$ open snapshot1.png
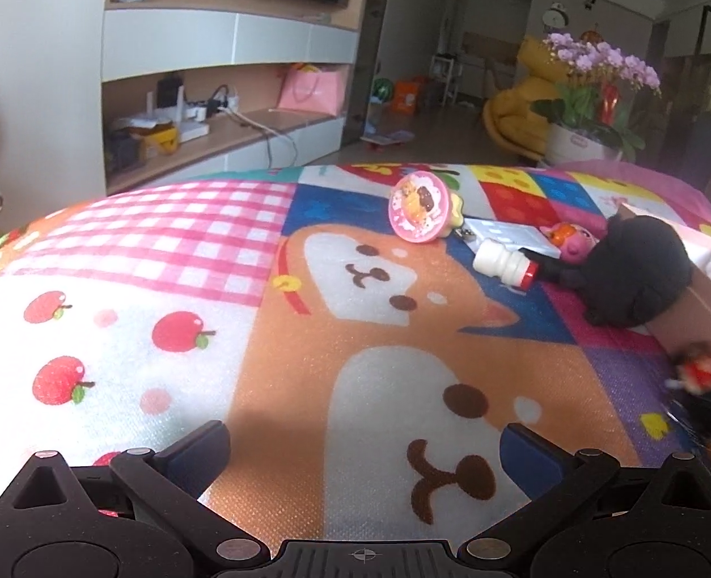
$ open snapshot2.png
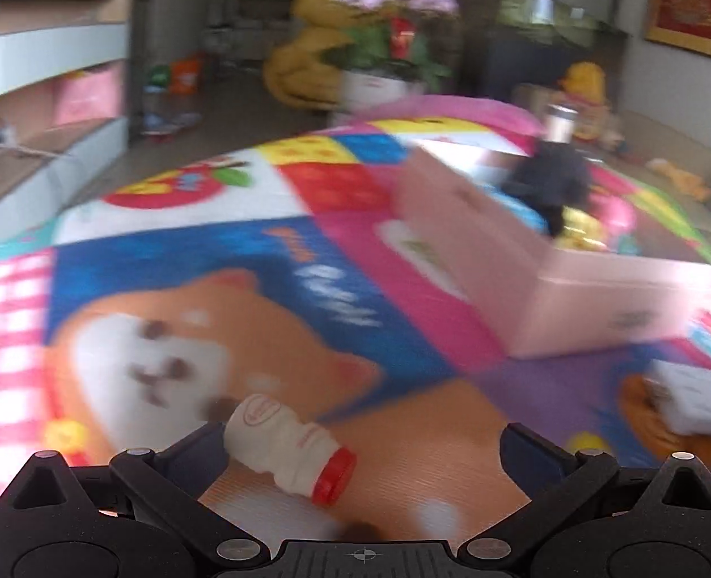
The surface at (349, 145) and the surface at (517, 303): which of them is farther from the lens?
the surface at (349, 145)
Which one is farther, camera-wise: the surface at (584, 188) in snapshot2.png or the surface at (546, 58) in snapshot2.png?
the surface at (546, 58) in snapshot2.png
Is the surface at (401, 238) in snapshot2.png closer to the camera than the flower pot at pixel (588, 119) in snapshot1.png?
yes
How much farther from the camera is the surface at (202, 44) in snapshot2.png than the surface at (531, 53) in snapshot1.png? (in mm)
2523 mm
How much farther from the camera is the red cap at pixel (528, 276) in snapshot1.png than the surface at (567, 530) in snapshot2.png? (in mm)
222 mm
